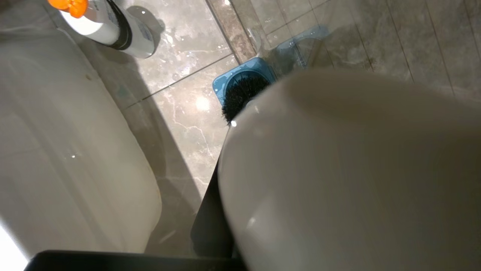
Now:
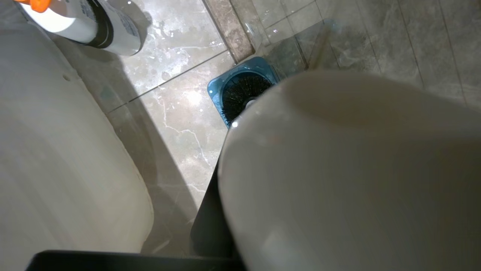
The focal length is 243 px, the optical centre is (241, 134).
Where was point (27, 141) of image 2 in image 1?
[58, 128]
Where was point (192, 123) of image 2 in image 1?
[199, 120]
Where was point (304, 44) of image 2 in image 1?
[302, 49]
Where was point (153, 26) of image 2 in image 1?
[166, 32]
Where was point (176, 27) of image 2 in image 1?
[186, 33]
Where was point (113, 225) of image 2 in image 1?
[126, 208]
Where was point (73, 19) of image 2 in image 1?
[101, 24]
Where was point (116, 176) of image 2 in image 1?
[129, 166]
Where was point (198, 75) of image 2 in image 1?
[205, 76]
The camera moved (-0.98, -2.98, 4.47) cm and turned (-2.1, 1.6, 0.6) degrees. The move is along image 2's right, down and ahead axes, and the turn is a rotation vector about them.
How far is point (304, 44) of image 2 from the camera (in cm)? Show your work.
Same point in image 1: (302, 49)
Lens distortion: small
Without the rotation = (302, 49) rotated by (2.1, -1.6, -0.6) degrees = (295, 39)
Shift in x = 295 - 304 = -9 px, too small to triangulate
Depth ≈ 52.1 cm
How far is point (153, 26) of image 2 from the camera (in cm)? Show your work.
Same point in image 1: (166, 32)
Lens distortion: small
Without the rotation = (166, 32) rotated by (2.1, -1.6, -0.6) degrees = (156, 21)
Shift in y = 21 - 26 = -5 px, too small to triangulate
Depth ≈ 50.0 cm
